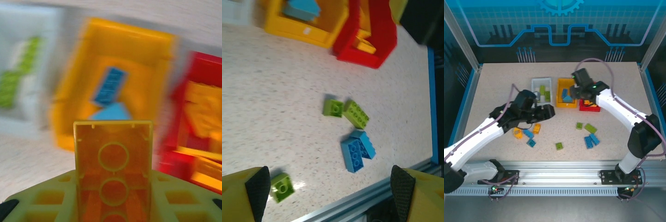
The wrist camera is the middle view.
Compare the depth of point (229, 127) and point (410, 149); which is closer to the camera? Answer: point (229, 127)
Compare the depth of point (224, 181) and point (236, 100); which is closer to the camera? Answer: point (224, 181)
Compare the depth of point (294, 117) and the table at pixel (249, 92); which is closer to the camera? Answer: the table at pixel (249, 92)
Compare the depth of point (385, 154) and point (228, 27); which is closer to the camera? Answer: point (228, 27)
